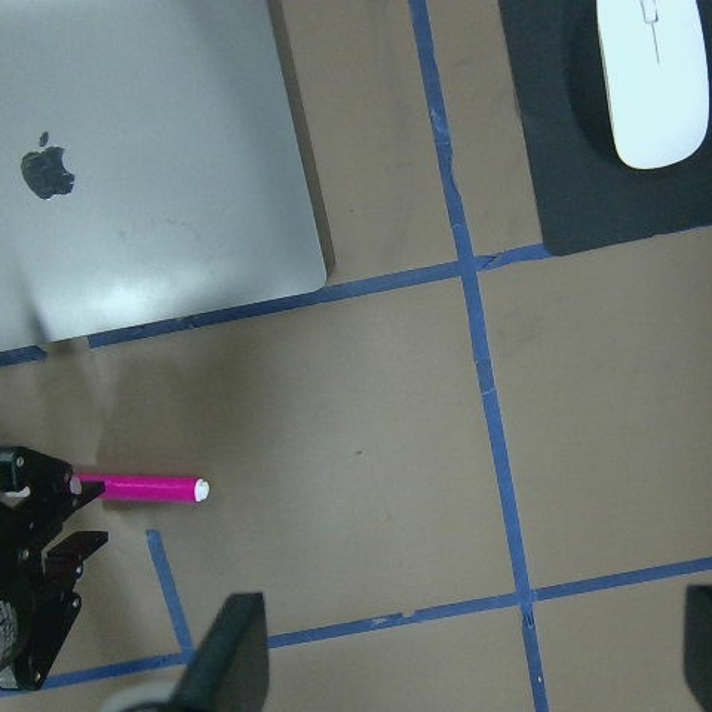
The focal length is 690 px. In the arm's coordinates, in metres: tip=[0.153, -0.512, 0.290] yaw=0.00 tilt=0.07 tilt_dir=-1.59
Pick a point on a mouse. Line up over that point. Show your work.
Mouse: at (654, 82)
Where the gripper would land: (440, 370)
Gap right in the picture: about 0.126 m
Gap up in the picture: about 0.174 m
Picture right, in the arm's axes = (cos(yaw), sin(yaw)) = (cos(0.00), sin(0.00)) = (1.000, 0.000)
Picture up, in the arm's axes = (-sin(yaw), cos(yaw)) = (0.000, 1.000)
Move = gap right * picture right + gap up * picture up = 0.126 * (1.000, 0.000) + 0.174 * (0.000, 1.000) = (0.126, 0.174) m
New position = tip + move = (0.153, -0.512) + (0.126, 0.174) = (0.279, -0.338) m
Distance to move = sqrt(0.126^2 + 0.174^2) = 0.215 m
Already lined up (within 0.02 m)? 0.215 >= 0.02, so no
